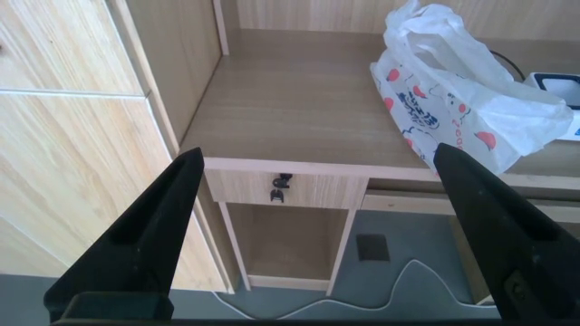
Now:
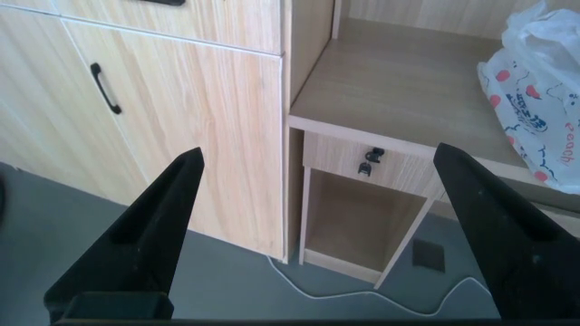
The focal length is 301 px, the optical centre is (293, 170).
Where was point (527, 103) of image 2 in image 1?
[418, 101]
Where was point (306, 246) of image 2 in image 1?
[249, 273]
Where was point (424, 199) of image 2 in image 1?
[347, 210]
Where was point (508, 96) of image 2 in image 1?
[401, 95]
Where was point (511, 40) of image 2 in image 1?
[391, 40]
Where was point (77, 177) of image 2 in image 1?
out of view
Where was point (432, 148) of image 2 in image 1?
[337, 165]
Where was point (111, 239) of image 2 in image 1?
on the gripper
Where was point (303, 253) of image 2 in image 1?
[247, 279]
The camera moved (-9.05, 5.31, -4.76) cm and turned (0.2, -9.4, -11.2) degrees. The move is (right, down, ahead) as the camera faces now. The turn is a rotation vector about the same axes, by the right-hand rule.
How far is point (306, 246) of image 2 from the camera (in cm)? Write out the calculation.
Match in image 1: (249, 273)
Lens distortion: small
With the camera's turn undone = (249, 273) rotated by (-0.2, 9.4, 11.2) degrees = (279, 267)
Shift in x = 279 - 306 = -27 px
Pixels from centre = 279 - 293 = -14 px
Depth = (focal length * move right - pixels from centre * move ahead) / shift = (301 * (-9.05) - (-14) * (-4.76)) / (-27) = (-2724.05 - 66.64) / (-27) = -2790.69 / (-27) = 103.4 cm
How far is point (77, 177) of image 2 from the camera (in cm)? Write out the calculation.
Match in image 1: out of view, so can't triangulate
Estimated depth ~ 109.9 cm
